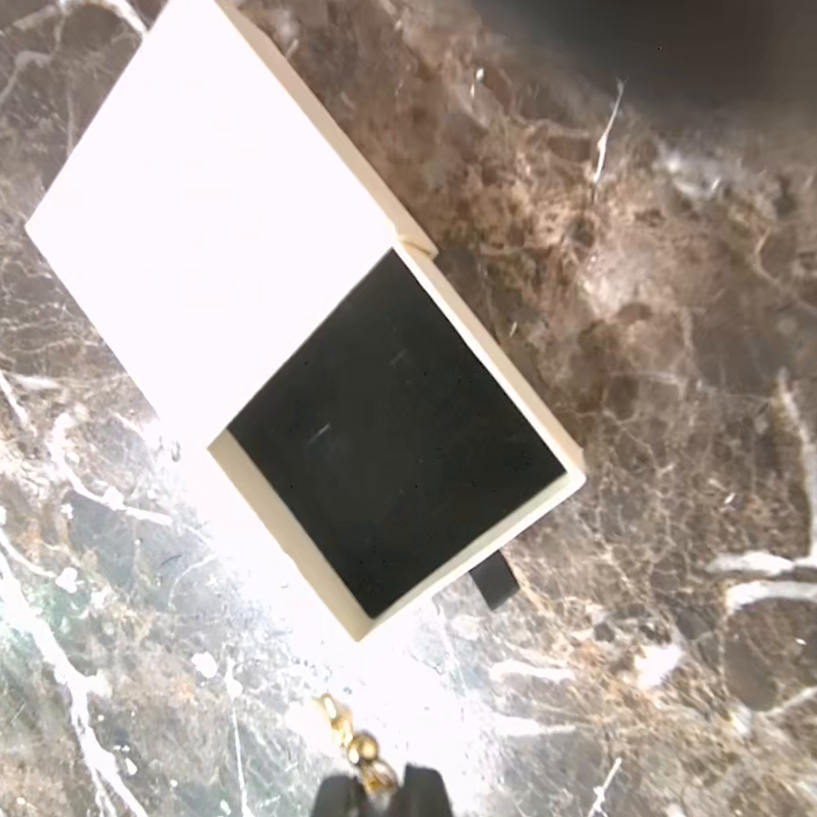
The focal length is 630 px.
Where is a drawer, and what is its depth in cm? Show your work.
Location: (393, 435)
Edge pixels: (112, 90), (474, 566)
Span in the image = sqrt((474 - 112)^2 + (566 - 90)^2) = 598 px
Real span ≈ 14.6 cm
Depth = focal length * real span / span in the image = 630 * 14.6 / 598 = 15.4 cm
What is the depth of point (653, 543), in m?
0.171
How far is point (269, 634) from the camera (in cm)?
21.5
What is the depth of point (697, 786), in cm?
17.7
